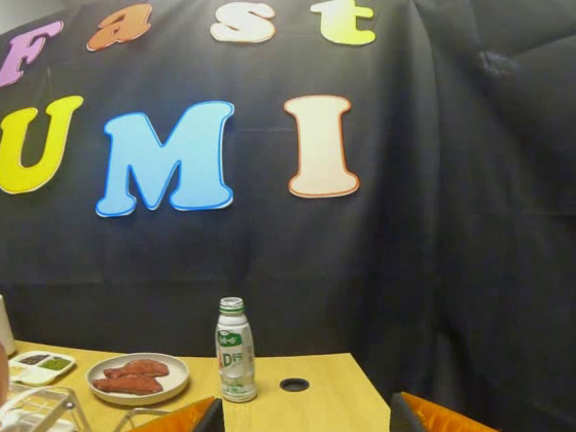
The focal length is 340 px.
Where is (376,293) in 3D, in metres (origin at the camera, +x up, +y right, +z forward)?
(-0.201, 0.204, 0.734)

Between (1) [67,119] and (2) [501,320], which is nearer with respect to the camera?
(2) [501,320]

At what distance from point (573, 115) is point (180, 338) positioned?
95.0 centimetres

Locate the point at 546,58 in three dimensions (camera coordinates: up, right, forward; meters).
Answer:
(0.373, 0.461, 0.419)

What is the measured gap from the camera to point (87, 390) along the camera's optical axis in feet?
1.465

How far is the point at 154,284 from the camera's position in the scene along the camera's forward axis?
2.336 feet

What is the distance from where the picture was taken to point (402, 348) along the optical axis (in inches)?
27.72

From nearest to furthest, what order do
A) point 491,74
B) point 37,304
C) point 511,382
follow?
point 511,382
point 491,74
point 37,304

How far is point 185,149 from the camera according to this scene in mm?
734

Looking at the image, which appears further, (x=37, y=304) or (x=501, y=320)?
(x=37, y=304)

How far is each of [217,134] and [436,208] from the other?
1.730 feet

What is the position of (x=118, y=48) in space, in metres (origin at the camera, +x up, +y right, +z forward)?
(0.558, -0.471, 0.744)

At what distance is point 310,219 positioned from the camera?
74.0cm

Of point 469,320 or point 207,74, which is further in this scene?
point 207,74

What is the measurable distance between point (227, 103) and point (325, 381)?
0.709m

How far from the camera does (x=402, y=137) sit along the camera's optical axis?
740 mm

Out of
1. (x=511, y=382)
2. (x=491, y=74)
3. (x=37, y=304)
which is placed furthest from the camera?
(x=37, y=304)

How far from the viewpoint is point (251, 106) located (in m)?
0.750

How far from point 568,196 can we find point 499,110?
0.253 metres

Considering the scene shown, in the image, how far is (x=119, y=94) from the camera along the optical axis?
73.5cm

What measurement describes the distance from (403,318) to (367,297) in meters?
0.104

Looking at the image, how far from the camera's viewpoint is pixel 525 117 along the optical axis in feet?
1.630

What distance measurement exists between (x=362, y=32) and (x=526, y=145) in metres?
0.569
